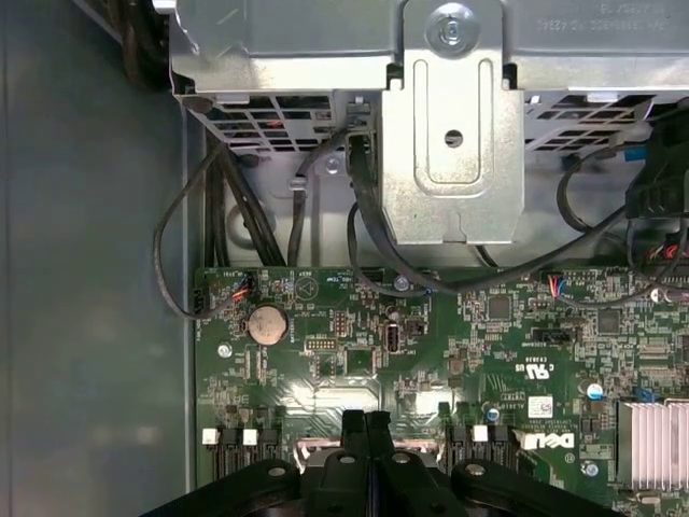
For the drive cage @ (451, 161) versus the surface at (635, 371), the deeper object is the surface at (635, 371).
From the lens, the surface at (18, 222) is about 109mm away.
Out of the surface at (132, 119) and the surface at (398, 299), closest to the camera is the surface at (132, 119).
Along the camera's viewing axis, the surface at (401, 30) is 146mm out.
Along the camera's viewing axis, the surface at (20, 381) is 109mm out.
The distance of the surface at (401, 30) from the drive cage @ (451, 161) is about 48mm.
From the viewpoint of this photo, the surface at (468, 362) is 227mm away.
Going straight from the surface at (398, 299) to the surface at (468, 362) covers 50mm.
